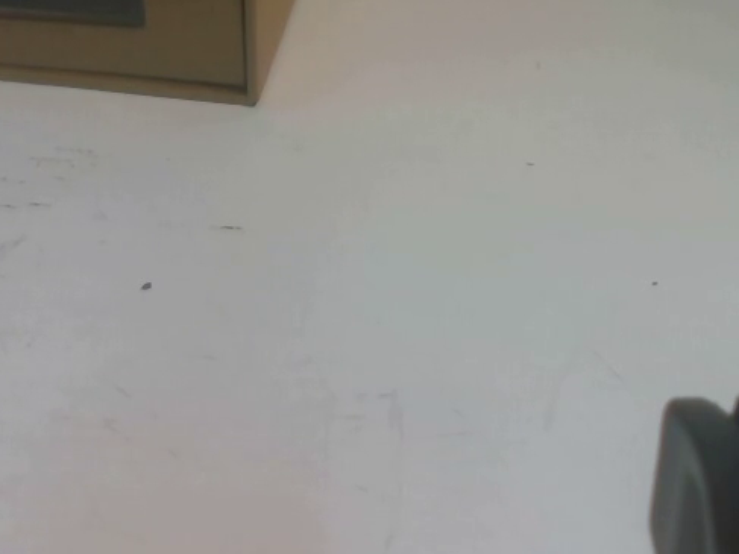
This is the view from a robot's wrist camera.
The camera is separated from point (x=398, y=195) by 39.4 cm.
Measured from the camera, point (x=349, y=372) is 30.9 cm away.
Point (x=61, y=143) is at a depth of 41.3 cm.
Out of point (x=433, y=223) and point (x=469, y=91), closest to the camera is point (x=433, y=223).
